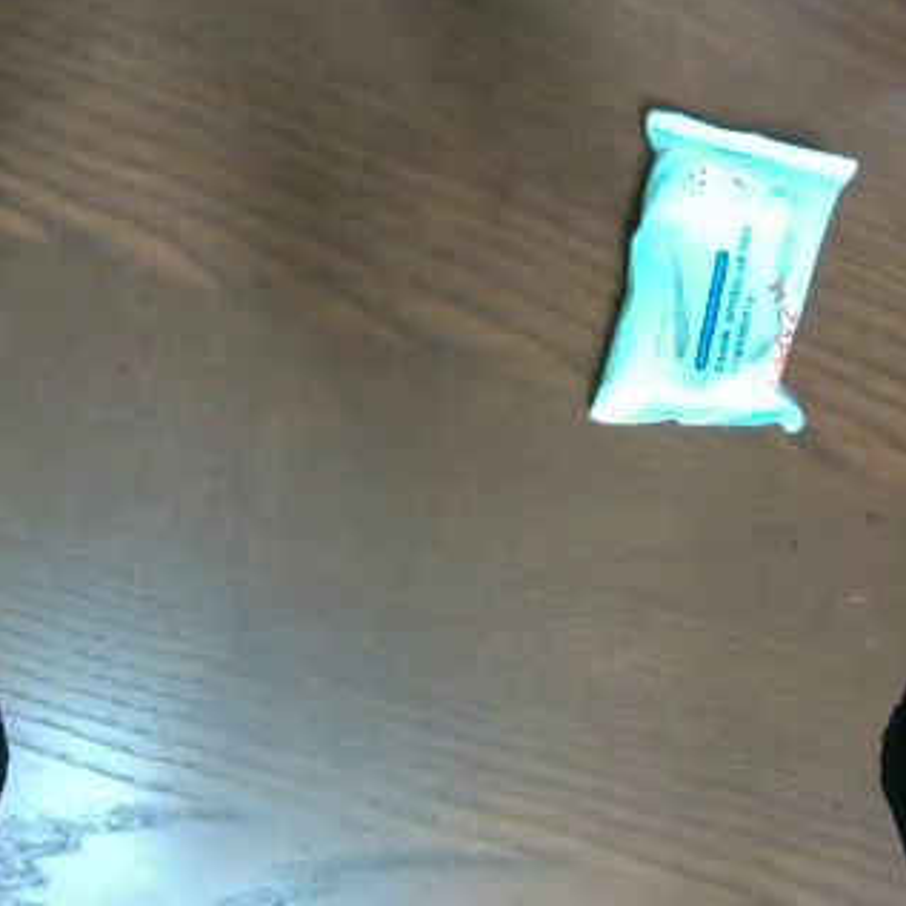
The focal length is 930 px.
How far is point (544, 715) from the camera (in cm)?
36.6
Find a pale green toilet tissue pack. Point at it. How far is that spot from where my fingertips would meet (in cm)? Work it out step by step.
Where the fingertips would meet: at (428, 722), depth ≈ 9.5 cm
Pale green toilet tissue pack: at (747, 190), depth ≈ 36.6 cm
Forward = object depth - fingertip depth = 36.6 - 9.5 = 27.1 cm
Right of the fingertips ≈ 12.3 cm
Down from the fingertips ≈ -11.5 cm
Total distance = sqrt(forward^2 + right^2 + down^2) = sqrt(27.1^2 + 12.3^2 + (-11.5)^2) = 31.9 cm
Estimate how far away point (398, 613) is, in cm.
35.7
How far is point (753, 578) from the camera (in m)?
0.391
